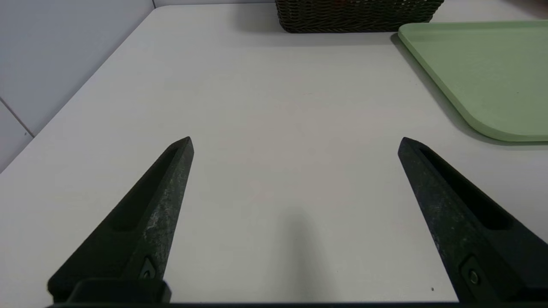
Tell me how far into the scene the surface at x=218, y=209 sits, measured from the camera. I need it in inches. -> roughly 8.4 in
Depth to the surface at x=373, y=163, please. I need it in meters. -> roughly 0.239 m
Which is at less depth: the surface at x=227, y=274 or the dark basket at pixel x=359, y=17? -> the surface at x=227, y=274
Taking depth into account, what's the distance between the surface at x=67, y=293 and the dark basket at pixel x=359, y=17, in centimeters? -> roughly 45.7 cm
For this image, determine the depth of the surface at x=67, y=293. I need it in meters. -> roughly 0.060 m
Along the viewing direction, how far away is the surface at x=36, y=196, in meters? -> roughly 0.227 m
